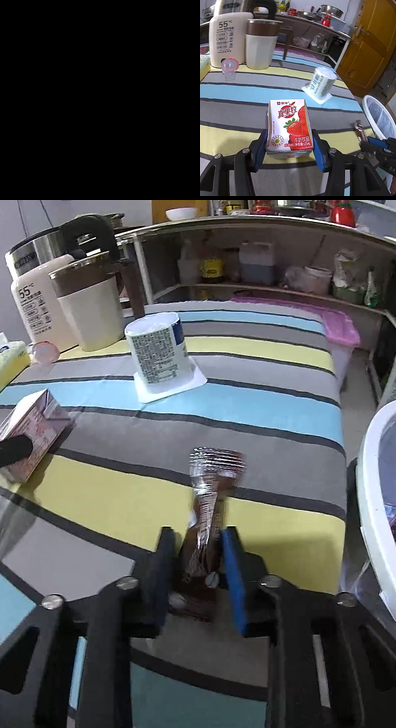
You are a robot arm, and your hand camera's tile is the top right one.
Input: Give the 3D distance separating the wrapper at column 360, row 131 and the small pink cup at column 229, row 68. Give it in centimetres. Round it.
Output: 33
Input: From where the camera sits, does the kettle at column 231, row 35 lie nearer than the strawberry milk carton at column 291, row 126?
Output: Nope.
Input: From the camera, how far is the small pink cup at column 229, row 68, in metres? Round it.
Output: 0.19
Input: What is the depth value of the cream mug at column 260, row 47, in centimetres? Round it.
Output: 20
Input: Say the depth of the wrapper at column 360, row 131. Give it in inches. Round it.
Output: 7
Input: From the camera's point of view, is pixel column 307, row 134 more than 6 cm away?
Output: Yep.
